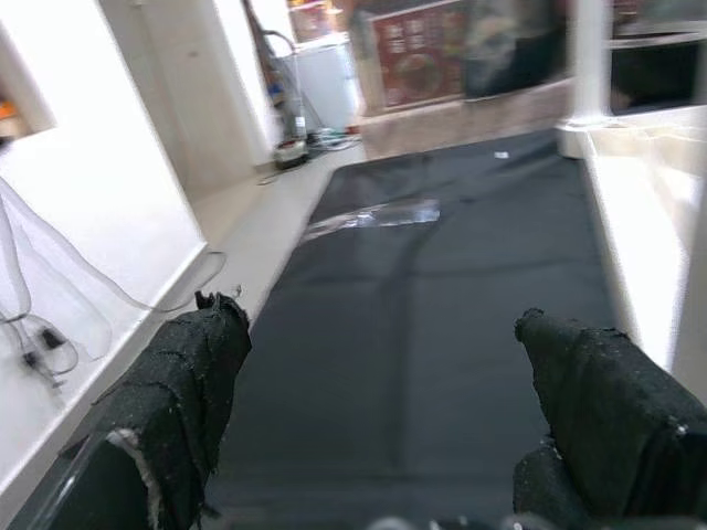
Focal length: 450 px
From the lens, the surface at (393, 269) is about 18.5 inches away.
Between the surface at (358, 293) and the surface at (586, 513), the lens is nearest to the surface at (586, 513).
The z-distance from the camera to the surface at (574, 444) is 3.2 inches.
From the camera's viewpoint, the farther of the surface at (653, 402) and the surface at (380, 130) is the surface at (380, 130).
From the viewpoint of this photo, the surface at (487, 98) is 36.5 inches away.
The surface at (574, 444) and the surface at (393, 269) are 15.4 inches apart.
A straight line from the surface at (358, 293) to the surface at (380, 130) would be 27.0 inches long.
